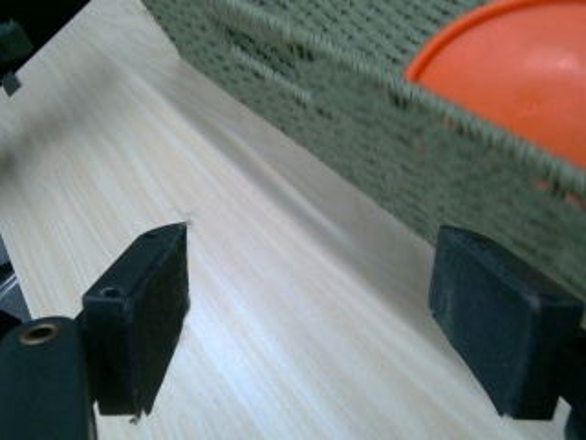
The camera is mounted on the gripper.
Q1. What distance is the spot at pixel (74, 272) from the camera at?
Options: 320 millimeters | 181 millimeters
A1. 320 millimeters

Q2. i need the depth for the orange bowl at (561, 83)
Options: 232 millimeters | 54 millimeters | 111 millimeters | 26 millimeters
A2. 232 millimeters

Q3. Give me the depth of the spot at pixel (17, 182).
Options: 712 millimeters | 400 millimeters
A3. 400 millimeters

